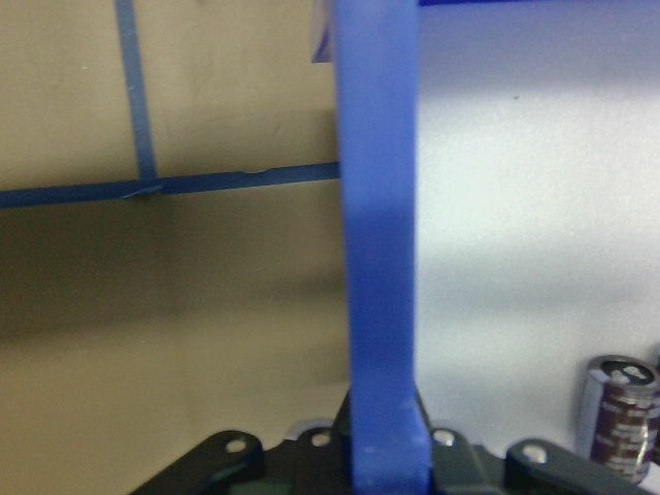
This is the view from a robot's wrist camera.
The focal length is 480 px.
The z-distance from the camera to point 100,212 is 11.1 in.
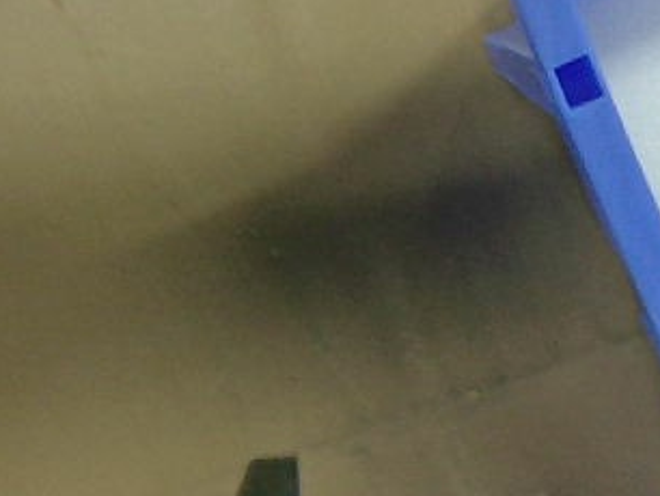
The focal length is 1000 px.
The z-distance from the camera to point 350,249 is 14.5 in.
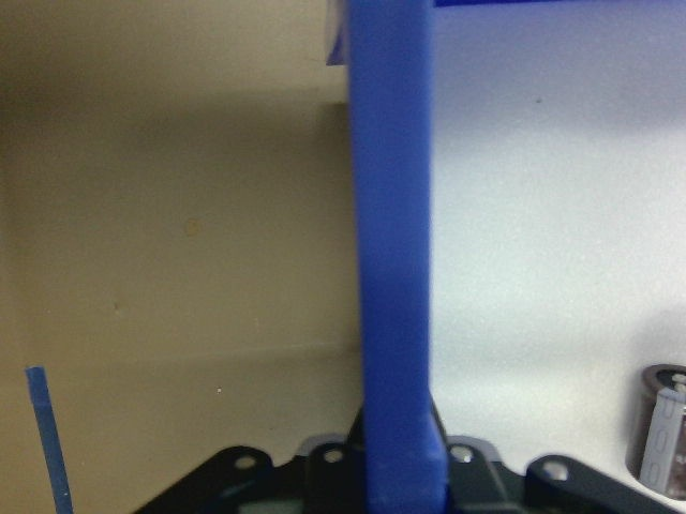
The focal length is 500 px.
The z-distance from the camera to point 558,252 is 10.7 in.
